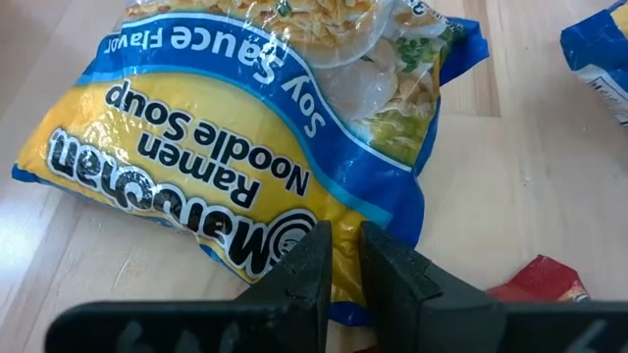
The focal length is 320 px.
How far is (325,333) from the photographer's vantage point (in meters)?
0.082

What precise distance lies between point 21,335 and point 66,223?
0.038 metres

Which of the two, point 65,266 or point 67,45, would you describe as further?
point 67,45

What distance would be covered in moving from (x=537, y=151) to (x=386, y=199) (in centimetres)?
7.1

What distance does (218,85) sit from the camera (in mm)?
87

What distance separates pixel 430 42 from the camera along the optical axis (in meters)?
0.102

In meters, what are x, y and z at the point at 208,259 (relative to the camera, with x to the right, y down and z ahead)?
(-0.038, 0.028, 0.111)

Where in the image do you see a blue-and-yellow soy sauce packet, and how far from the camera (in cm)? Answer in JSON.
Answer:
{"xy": [245, 127], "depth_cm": 8.7}

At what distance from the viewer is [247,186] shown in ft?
0.288

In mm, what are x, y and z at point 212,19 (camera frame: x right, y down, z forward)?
(-29, -44, 87)

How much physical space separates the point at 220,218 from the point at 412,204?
0.060 metres

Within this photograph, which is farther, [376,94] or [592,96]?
[592,96]

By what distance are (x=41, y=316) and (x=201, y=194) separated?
0.250 ft

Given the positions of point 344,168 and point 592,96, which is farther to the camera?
point 592,96

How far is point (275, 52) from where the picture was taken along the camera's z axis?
3.49 inches

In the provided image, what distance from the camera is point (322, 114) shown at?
95 millimetres

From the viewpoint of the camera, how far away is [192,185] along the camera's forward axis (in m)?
0.087

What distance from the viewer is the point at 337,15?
0.320 ft
